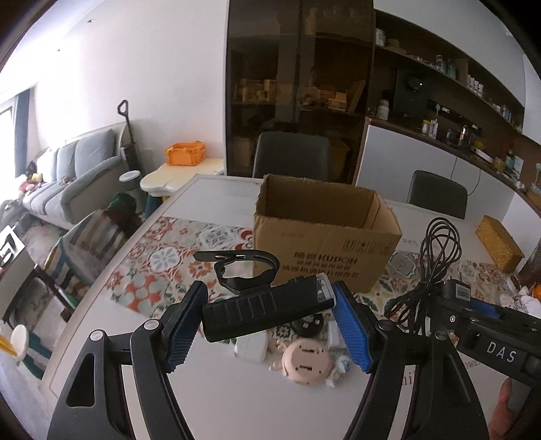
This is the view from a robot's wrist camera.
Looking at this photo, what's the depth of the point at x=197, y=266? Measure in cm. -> Roughly 40.3 cm.
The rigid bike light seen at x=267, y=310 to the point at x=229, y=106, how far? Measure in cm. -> About 128.9 cm.
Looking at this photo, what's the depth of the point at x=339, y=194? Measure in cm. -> The depth is 39.1 cm.
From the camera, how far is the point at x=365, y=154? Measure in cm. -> 100.5 cm.
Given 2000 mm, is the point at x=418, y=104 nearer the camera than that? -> yep
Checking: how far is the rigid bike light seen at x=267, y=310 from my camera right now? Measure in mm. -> I'd say 101 mm.
